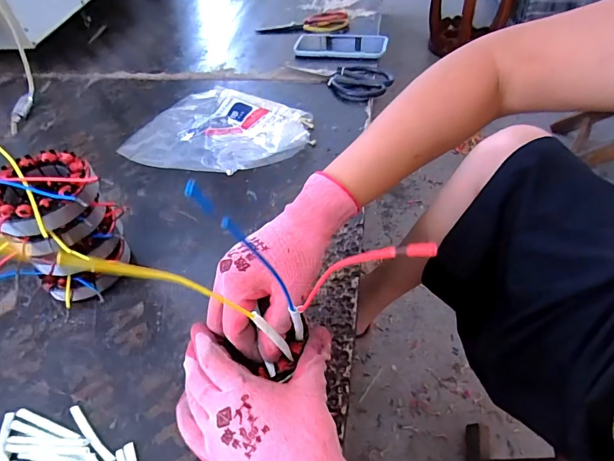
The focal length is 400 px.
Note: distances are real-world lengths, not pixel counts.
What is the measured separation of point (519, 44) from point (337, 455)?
32.7 centimetres

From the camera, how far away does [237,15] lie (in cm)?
93.8

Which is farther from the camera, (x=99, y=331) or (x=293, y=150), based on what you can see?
(x=293, y=150)

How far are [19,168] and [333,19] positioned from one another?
686mm

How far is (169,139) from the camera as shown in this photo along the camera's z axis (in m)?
0.575

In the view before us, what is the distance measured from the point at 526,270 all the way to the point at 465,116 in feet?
0.851

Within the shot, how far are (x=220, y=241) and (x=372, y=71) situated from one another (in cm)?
41.0

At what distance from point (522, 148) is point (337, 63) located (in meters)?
0.340

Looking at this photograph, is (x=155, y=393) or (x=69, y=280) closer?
(x=155, y=393)

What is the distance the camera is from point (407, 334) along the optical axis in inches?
37.97

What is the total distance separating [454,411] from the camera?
851 millimetres

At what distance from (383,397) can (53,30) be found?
1012 millimetres

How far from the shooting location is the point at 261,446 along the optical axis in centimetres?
25.9

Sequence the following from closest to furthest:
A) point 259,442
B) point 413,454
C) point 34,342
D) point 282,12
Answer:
1. point 259,442
2. point 34,342
3. point 413,454
4. point 282,12

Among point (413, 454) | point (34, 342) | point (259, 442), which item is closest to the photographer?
point (259, 442)

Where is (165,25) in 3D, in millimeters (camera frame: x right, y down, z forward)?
(-310, -449, 883)

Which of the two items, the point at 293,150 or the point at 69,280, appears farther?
the point at 293,150

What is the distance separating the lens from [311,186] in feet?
1.039

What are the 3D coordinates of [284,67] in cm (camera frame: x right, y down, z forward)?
(-4.0, -28.9, 71.5)

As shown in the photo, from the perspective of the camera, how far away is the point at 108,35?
0.909m

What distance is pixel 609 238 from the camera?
0.452 m

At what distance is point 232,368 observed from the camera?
0.288 metres

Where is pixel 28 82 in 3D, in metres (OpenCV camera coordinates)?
(-0.526, -0.279, 0.760)
